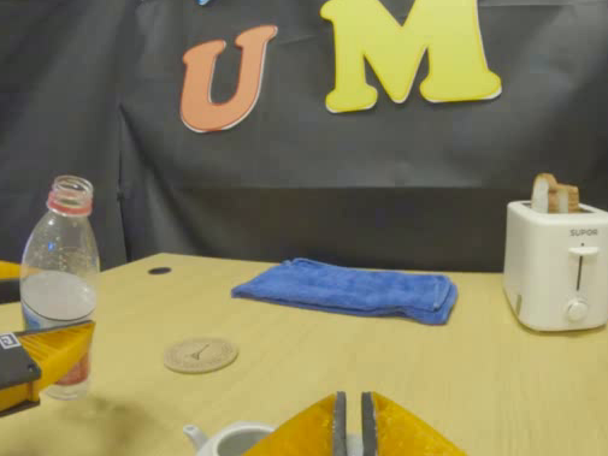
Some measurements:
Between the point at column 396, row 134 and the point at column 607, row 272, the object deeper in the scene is the point at column 396, row 134.
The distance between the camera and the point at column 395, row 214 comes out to 700 mm.
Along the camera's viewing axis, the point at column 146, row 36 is 1072 mm out.
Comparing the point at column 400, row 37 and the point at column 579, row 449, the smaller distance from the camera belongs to the point at column 579, row 449.
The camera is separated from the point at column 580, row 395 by 245 mm.
